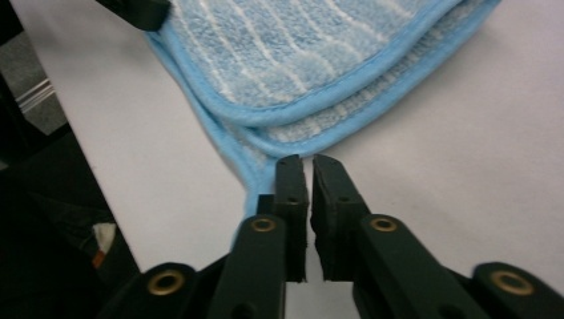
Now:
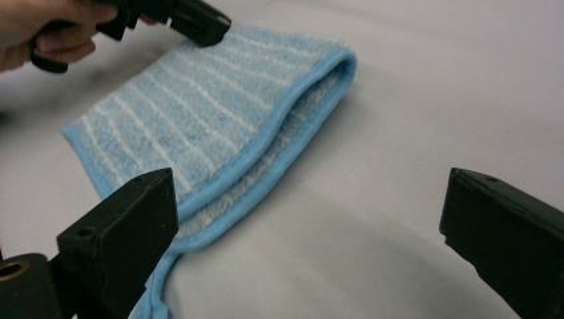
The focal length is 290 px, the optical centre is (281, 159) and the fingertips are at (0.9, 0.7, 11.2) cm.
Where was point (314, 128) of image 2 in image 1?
[451, 50]
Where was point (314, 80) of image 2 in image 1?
out of view
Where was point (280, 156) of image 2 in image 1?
[404, 75]
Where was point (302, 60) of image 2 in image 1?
out of view
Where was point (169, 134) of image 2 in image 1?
[274, 31]
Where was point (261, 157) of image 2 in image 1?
[384, 73]
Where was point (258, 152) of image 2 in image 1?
[387, 64]
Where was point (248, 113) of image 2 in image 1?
[376, 20]
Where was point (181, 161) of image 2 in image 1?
[290, 62]
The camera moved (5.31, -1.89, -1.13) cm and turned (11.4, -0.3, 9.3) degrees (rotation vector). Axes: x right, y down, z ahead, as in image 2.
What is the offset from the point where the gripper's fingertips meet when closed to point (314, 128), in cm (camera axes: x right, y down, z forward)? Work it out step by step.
Match in image 1: (451, 50)
Lens distortion: small
With the camera's turn undone = (451, 50) rotated by (-11.4, 0.3, -9.3) degrees = (429, 87)
Parallax in x = 429 − 314 = 115 px
Pixels from centre = 429 − 281 = 148 px
Depth = (focal length × move right − pixels from centre × move ahead) ÷ parallax = (290 × 5.31 − 148 × (-1.13)) ÷ 115 = (1539.9 − (-167.24)) ÷ 115 = 1707.14 ÷ 115 = 14.8 cm
Right of the camera = (x − centre x) × depth ÷ focal length = (314 − 281) × 14.8 ÷ 290 = 1.7 cm
Down from the camera = (y − centre y) × depth ÷ focal length = (128 − 159) × 14.8 ÷ 290 = -1.6 cm
From the fingertips = (right, down, depth) − fingertips = (1.7, -1.6, 14.8) − (0.9, 0.7, 11.2) = (0.8, -2.3, 3.6) cm
Is that point where the fingertips would close? no
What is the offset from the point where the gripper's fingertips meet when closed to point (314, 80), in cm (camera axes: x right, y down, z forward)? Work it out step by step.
Match in image 1: out of view, so can't triangulate
Estimated depth ≈ 14.2 cm
Right of the camera = (x − centre x) × depth ÷ focal length = (314 − 281) × 14.2 ÷ 290 = 1.6 cm
Down from the camera = (y − centre y) × depth ÷ focal length = (80 − 159) × 14.2 ÷ 290 = -3.9 cm
From the fingertips = (right, down, depth) − fingertips = (1.6, -3.9, 14.2) − (0.9, 0.7, 11.2) = (0.7, -4.6, 3.0) cm
Is that point where the fingertips would close? no
